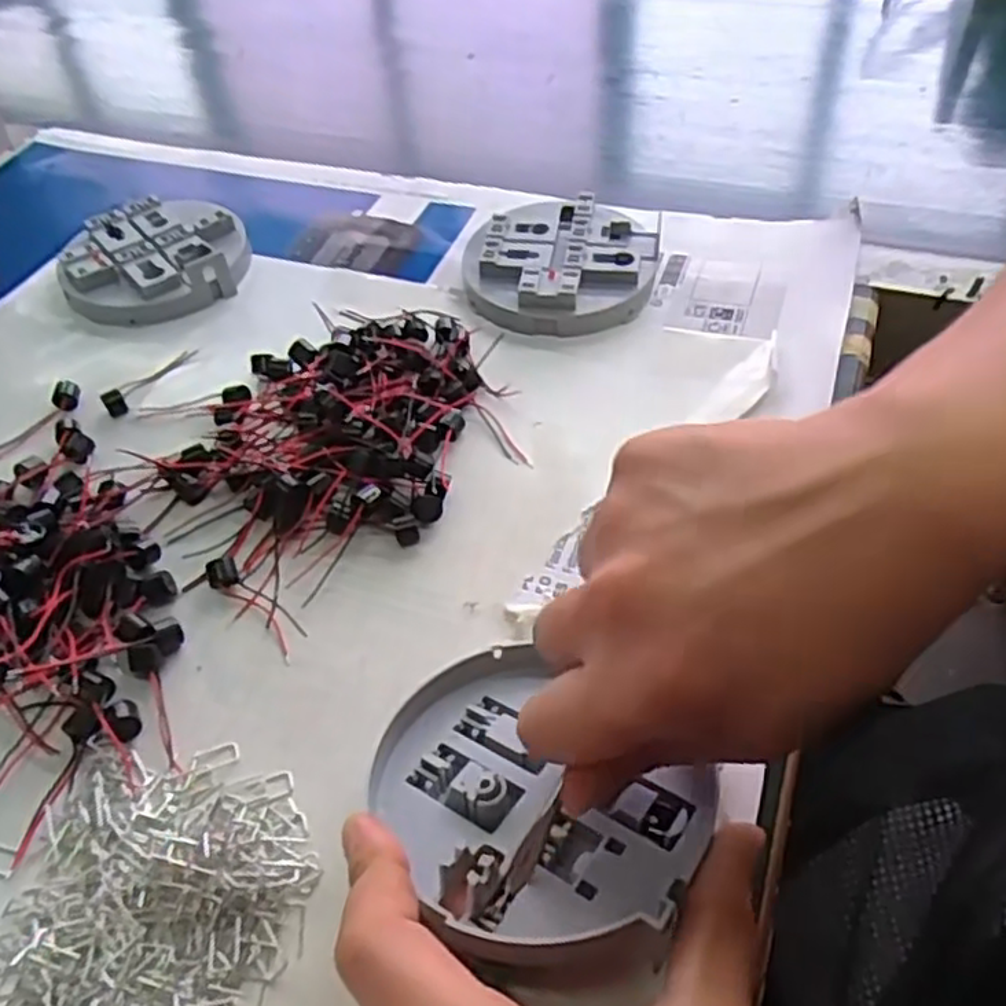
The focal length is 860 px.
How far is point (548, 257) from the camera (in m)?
0.449
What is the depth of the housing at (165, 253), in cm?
48.7
